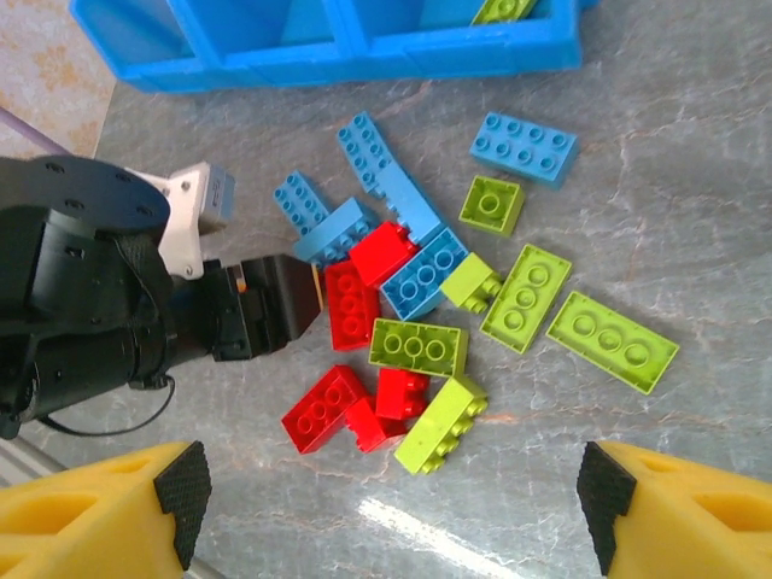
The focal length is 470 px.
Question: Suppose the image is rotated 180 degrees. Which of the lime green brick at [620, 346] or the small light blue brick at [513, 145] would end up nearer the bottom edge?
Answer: The small light blue brick.

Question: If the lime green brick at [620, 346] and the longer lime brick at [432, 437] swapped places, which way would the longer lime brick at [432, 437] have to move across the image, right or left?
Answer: Right.

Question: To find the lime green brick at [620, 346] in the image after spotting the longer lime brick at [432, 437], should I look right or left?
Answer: Right.

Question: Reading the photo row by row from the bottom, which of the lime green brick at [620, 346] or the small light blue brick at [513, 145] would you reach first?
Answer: The lime green brick.

